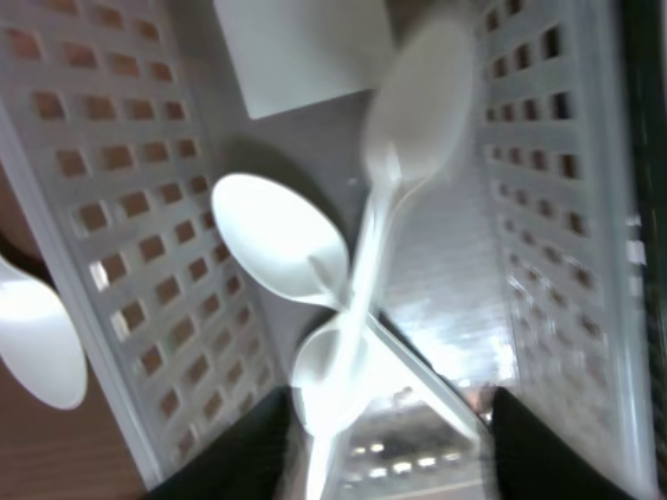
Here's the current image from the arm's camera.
(1) What's the distance between the gripper's fingertips and the white utensil seen at (x=36, y=342)? Report lengths in cm.
Solution: Approximately 17.3 centimeters
